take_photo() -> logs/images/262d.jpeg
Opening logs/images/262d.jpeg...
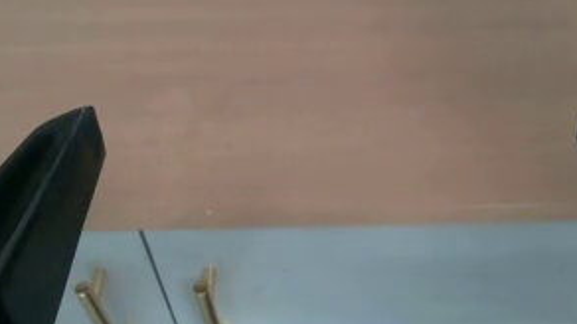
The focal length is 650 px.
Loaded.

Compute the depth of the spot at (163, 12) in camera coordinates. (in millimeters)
about 478 millimeters
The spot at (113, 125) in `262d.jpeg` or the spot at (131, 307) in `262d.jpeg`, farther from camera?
the spot at (131, 307) in `262d.jpeg`
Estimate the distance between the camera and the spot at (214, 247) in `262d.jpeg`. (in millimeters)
about 389 millimeters
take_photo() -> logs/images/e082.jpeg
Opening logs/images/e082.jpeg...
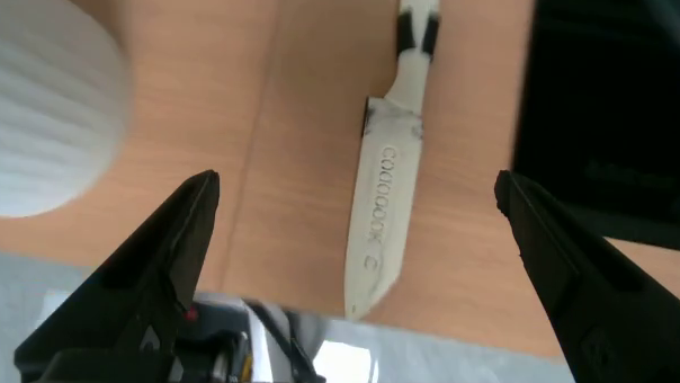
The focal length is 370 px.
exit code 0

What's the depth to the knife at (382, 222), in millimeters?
about 268 millimeters
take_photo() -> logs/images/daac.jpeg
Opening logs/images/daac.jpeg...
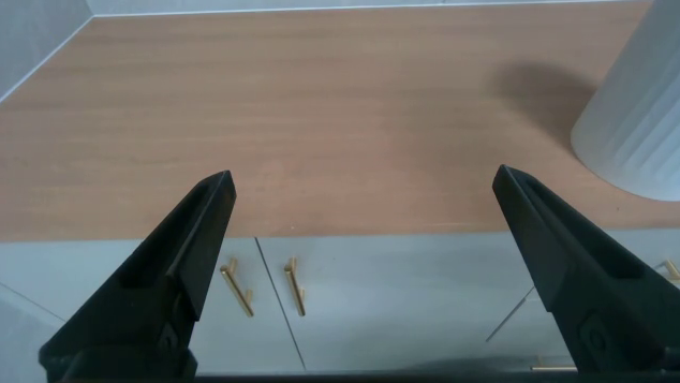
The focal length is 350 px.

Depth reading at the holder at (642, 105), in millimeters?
about 359 millimeters
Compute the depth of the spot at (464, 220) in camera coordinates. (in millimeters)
about 367 millimeters
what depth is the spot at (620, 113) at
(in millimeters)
about 381 millimeters
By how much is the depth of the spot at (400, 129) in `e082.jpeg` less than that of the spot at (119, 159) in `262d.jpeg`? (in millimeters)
120 millimeters
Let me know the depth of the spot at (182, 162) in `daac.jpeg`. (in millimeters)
about 431 millimeters
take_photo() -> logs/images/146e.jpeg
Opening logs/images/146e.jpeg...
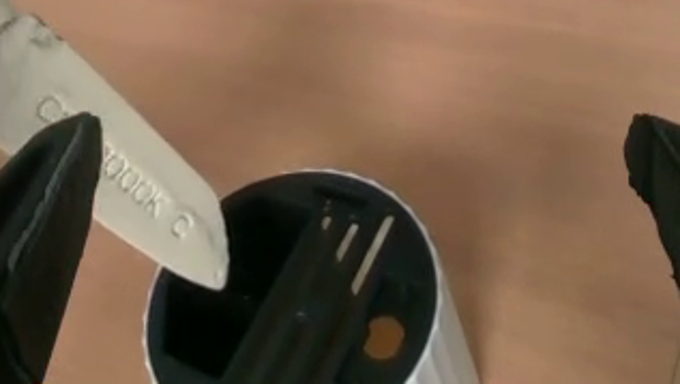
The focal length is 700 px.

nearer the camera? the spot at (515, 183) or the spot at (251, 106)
the spot at (515, 183)
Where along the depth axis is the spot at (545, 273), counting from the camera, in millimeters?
about 532 millimeters
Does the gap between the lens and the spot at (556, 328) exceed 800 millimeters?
no
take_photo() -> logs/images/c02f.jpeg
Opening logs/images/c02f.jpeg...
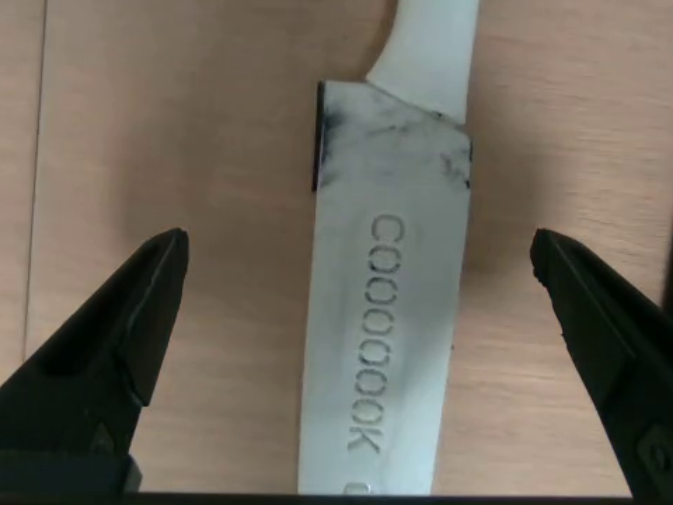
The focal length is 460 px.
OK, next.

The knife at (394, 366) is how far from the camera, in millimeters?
about 142 millimeters
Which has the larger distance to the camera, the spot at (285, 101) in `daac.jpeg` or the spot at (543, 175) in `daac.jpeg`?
the spot at (285, 101) in `daac.jpeg`
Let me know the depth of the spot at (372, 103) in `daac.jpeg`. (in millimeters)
about 497 millimeters
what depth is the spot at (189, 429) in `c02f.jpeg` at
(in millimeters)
about 150 millimeters
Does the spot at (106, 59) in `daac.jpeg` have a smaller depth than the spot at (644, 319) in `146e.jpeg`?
no
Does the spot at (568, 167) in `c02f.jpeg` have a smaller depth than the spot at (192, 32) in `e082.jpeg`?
yes
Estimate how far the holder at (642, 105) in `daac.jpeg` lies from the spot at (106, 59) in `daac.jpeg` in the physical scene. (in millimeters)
about 778 millimeters
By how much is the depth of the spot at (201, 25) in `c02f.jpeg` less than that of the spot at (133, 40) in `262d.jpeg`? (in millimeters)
319 millimeters
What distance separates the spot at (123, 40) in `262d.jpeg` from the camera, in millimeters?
about 460 millimeters
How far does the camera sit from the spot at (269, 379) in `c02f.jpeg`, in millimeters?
about 151 millimeters
